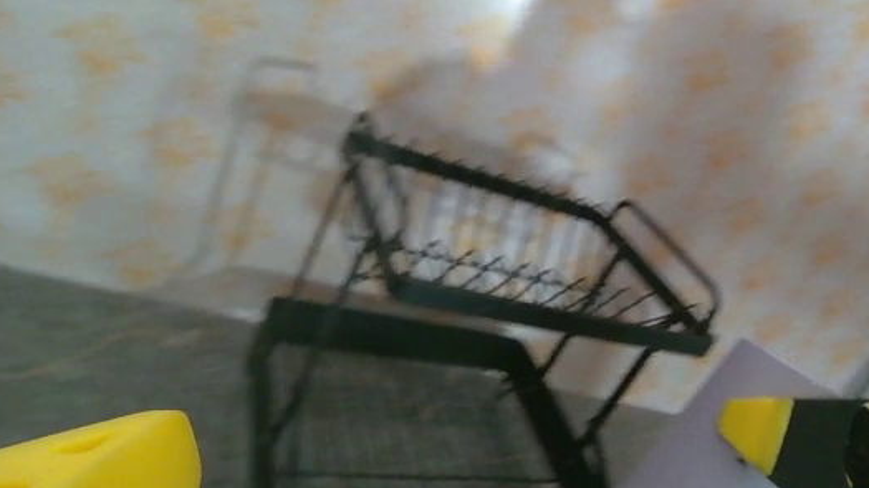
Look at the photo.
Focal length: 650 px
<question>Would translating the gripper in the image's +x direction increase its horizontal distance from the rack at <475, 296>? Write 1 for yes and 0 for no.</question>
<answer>1</answer>
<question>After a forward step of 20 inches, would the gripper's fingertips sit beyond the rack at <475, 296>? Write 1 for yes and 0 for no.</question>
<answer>1</answer>
